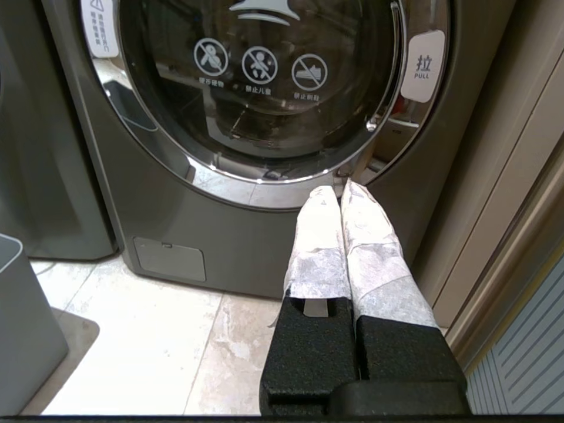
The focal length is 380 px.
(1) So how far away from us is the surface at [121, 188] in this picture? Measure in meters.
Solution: 0.777
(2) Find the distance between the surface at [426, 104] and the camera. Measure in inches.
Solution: 22.6
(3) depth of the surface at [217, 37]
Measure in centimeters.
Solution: 56.4
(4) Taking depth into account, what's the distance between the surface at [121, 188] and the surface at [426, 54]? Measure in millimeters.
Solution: 609
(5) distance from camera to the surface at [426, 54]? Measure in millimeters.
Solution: 531
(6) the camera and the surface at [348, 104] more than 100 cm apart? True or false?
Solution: false
